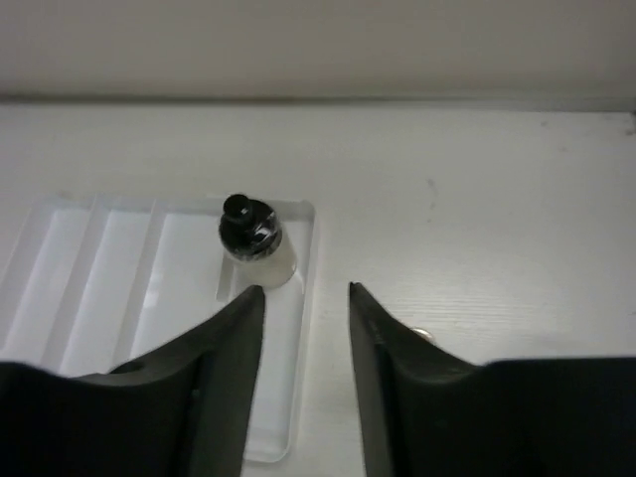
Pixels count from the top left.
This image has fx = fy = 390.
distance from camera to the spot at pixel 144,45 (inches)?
20.0 in
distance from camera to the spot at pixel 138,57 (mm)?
526 mm
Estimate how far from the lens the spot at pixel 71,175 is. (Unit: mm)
538 mm
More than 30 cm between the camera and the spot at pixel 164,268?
yep
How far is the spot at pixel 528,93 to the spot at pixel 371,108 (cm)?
21.5 cm
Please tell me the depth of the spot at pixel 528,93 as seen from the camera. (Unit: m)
0.532 m
